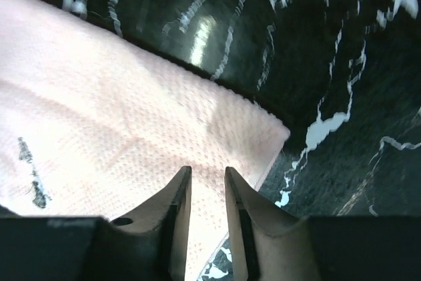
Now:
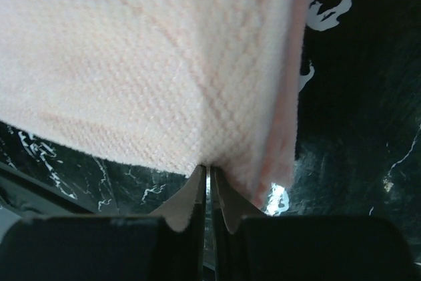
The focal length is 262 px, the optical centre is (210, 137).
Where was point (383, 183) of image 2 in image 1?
out of view
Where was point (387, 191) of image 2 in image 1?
out of view
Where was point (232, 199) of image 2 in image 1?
on the gripper
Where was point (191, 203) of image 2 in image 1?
on the gripper
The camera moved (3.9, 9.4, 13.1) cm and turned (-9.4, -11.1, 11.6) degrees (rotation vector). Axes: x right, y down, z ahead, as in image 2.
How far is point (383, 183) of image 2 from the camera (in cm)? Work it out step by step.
Same point in image 1: out of view, so can't triangulate
Depth ≈ 11.3 cm
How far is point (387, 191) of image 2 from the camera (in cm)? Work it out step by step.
Same point in image 1: out of view, so can't triangulate
Depth ≈ 11.5 cm
